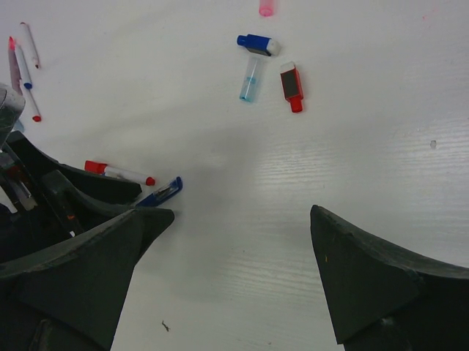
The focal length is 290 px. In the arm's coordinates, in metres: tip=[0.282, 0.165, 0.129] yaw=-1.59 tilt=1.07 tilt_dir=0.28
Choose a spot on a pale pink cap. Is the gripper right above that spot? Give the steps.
Pale pink cap: pixel (264, 10)
Where the gripper would land: (290, 213)
Gap right in the picture ≈ -0.011 m
Gap up in the picture ≈ 0.180 m
Picture right, in the arm's axes = (cos(yaw), sin(yaw)) = (cos(-1.59), sin(-1.59)) = (-0.019, -1.000)
Picture up, in the arm's axes = (-sin(yaw), cos(yaw)) = (1.000, -0.019)
Move = gap right · picture right + gap up · picture up = -0.011 · (-0.019, -1.000) + 0.180 · (1.000, -0.019) = (0.180, 0.008) m
New position = tip + move = (0.282, 0.165) + (0.180, 0.008) = (0.462, 0.173) m
Distance to move = √(0.180² + 0.008²) = 0.180 m
Lined up (within 0.02 m)? 0.180 ≥ 0.02, so no
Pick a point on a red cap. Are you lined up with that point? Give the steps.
Red cap: pixel (295, 102)
Where the gripper would land: (290, 213)
Gap right in the picture ≈ 0.012 m
Gap up in the picture ≈ 0.090 m
Picture right, in the arm's axes = (cos(yaw), sin(yaw)) = (cos(-1.59), sin(-1.59)) = (-0.019, -1.000)
Picture up, in the arm's axes = (-sin(yaw), cos(yaw)) = (1.000, -0.019)
Move = gap right · picture right + gap up · picture up = 0.012 · (-0.019, -1.000) + 0.090 · (1.000, -0.019) = (0.090, -0.014) m
New position = tip + move = (0.282, 0.165) + (0.090, -0.014) = (0.372, 0.151) m
Distance to move = √(0.090² + (-0.014)²) = 0.091 m
Lined up (within 0.02 m)? 0.091 ≥ 0.02, so no
